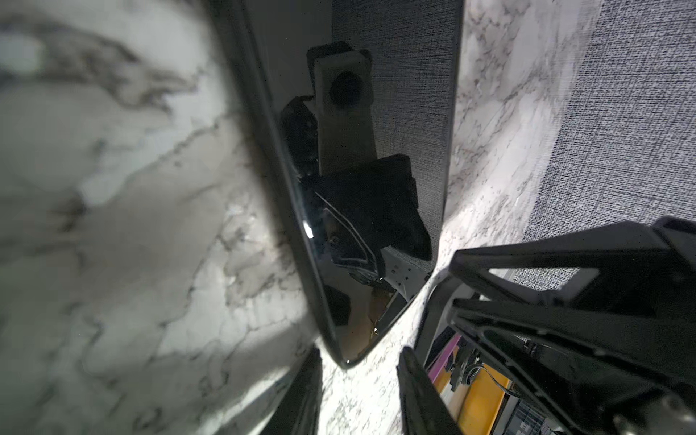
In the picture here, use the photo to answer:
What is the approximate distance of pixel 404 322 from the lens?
0.514 feet

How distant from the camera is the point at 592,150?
0.486 m

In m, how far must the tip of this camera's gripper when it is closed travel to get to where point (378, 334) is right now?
0.025

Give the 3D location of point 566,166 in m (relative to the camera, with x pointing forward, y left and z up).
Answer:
(0.519, -0.446, 0.113)

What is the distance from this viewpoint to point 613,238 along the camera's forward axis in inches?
4.11

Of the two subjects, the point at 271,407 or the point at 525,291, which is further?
the point at 525,291

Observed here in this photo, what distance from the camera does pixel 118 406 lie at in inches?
1.97

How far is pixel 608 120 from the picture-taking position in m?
0.459

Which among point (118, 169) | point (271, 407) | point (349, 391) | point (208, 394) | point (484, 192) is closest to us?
point (118, 169)

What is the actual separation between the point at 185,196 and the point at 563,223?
713mm

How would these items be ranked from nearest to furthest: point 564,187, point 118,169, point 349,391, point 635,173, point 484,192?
point 118,169
point 349,391
point 484,192
point 635,173
point 564,187

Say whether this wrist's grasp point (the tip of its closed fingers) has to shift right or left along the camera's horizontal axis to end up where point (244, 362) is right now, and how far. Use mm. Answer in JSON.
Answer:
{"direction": "left", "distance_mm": 32}

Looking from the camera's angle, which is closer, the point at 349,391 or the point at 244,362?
the point at 244,362

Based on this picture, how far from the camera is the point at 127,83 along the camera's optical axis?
0.038 meters

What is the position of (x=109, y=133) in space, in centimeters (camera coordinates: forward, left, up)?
(3.8, 3.9, 1.3)

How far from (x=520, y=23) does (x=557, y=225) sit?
1.840 feet

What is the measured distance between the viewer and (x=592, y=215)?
1.693ft

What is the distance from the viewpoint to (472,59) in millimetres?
119

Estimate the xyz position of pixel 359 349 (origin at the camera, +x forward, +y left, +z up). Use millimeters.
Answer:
(107, -1, -52)

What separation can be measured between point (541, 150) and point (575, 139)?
22.6cm

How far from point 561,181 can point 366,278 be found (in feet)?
2.068

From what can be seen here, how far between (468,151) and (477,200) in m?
0.057

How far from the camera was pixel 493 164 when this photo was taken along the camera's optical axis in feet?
0.651

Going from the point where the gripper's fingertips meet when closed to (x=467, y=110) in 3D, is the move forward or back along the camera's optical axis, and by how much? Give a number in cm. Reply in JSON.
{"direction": "forward", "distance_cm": 3.7}

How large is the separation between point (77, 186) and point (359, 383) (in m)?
0.138

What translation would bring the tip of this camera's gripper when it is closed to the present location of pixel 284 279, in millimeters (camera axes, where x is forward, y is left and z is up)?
(-22, 21, 35)
